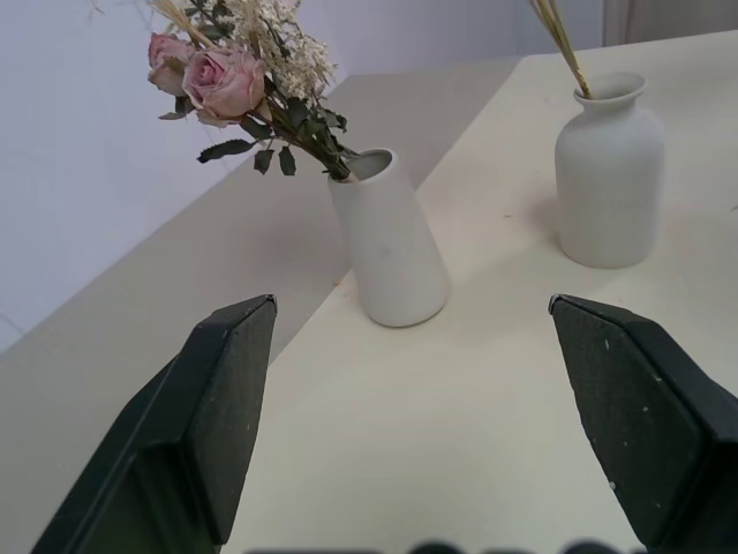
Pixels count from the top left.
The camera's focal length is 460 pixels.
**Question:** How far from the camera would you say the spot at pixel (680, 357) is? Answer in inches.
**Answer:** 2.7 in

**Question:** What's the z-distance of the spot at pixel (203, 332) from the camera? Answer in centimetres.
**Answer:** 7.6 cm

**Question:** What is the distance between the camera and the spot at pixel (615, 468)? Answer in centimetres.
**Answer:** 7.9 cm

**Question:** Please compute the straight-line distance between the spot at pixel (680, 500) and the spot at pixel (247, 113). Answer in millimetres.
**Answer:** 262 mm

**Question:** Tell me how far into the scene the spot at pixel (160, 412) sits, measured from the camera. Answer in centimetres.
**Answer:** 6.2 cm

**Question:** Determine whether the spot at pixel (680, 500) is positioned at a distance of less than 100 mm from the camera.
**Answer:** yes

